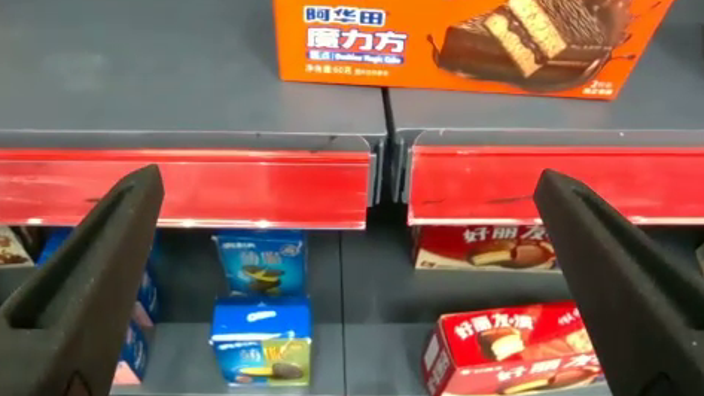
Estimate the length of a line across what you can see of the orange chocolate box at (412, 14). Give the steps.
Actual span ≈ 18.2 cm
Endpoints: (274, 14), (666, 14)
Span in pixels = 666 - 274 = 392 px
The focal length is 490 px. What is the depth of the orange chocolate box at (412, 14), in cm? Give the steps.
Distance = focal length * actual span / span in pixels = 490 * 18.2 / 392 = 22.8 cm
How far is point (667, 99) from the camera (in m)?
0.258
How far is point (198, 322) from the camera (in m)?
0.599
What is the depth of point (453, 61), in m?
0.248
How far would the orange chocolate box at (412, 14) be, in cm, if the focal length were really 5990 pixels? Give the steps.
Distance = focal length * actual span / span in pixels = 5990 * 18.2 / 392 = 278.1 cm
